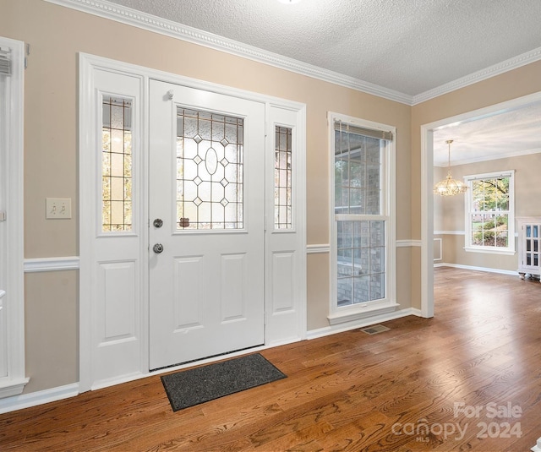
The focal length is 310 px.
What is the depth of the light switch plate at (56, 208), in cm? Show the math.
Edges: (45, 208), (71, 208)
Actual size: about 16.8 cm
Size in pixels = 71 - 45 = 26 px
Depth = focal length * actual size / size in pixels = 310 * 16.8 / 26 = 200.3 cm
